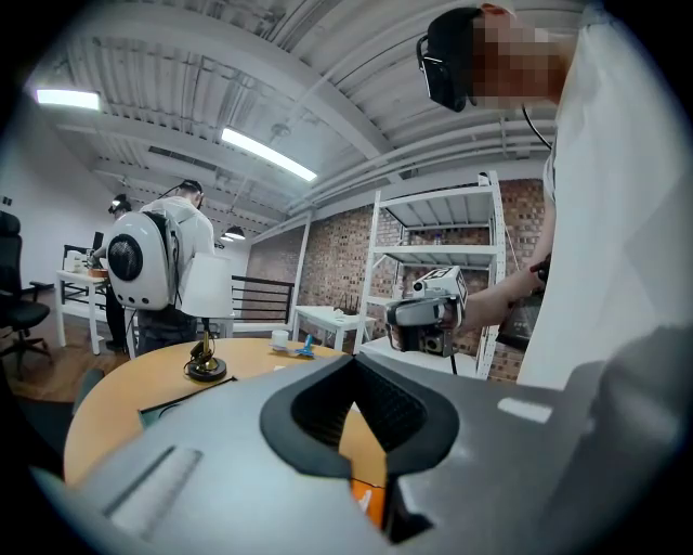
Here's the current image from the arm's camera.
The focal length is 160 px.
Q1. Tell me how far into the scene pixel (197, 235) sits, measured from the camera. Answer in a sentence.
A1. Pixel (197, 235) has a depth from the camera of 65.8 cm.

